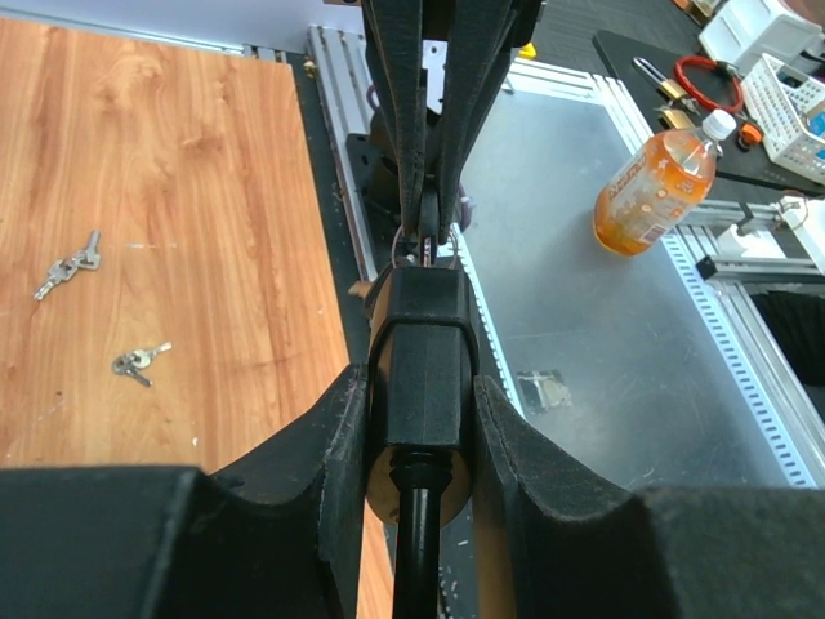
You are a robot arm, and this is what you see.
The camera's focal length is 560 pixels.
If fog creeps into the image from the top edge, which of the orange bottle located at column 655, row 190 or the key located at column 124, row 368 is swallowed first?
the orange bottle
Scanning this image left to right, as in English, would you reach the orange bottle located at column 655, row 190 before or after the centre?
after
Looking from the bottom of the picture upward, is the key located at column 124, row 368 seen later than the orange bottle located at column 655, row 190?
no
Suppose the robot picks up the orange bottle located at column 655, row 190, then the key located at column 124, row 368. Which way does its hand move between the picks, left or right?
left
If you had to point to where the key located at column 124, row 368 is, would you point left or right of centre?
left
